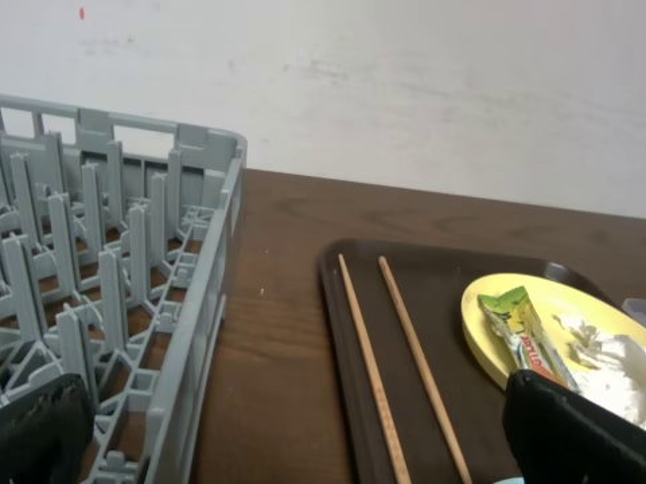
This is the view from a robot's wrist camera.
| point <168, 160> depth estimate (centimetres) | 42.6 |
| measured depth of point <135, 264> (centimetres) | 31.0 |
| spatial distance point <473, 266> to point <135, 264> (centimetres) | 34.4 |
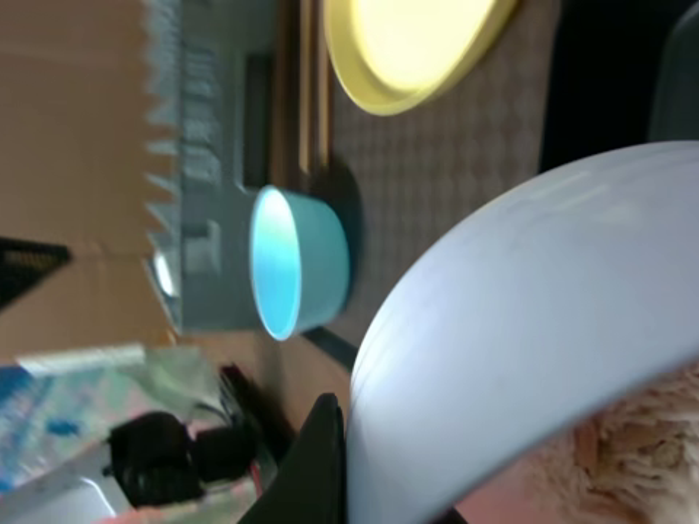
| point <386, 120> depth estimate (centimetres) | 30.3 |
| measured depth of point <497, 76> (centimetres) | 21.8 |
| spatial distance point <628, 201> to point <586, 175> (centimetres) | 1.1 |
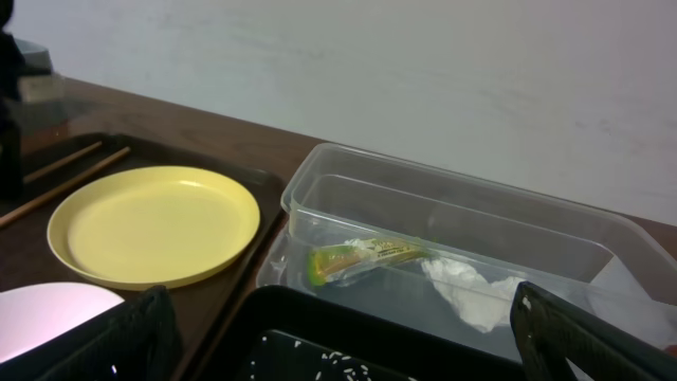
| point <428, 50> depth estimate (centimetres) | 52.1 |
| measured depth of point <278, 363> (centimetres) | 25.1 |
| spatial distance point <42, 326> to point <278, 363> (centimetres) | 15.4 |
